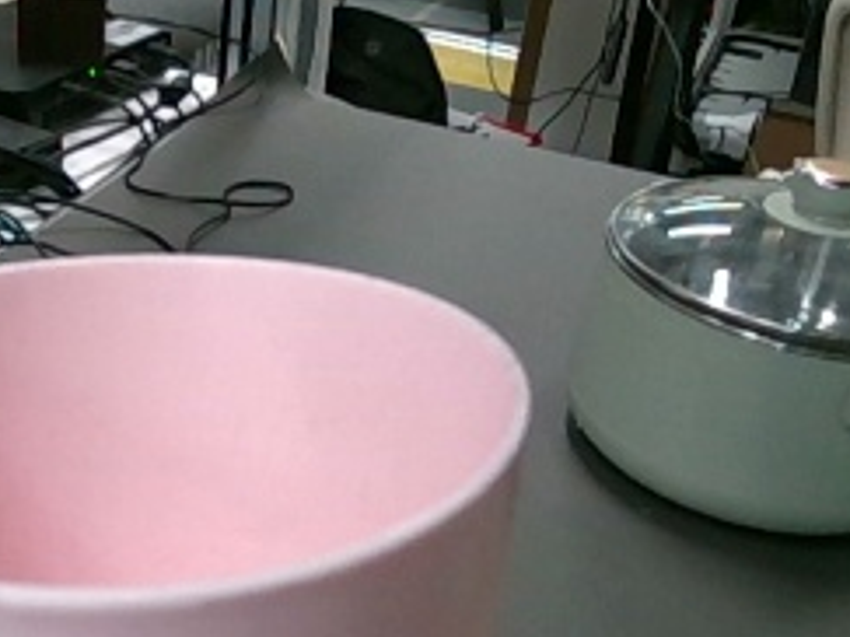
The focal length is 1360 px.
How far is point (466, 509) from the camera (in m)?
0.096
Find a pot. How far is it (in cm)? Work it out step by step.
Location: (788, 334)
Endpoints: (727, 520), (846, 165)
Apparent span = sqrt((846 - 727)^2 + (520 - 165)^2) = 374 px
True span ≈ 21.6 cm
Depth = focal length * true span / apparent span = 1360 * 21.6 / 374 = 78.5 cm
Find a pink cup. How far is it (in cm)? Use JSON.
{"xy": [131, 544], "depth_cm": 15.7}
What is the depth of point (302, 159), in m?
1.241
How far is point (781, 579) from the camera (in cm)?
77.7
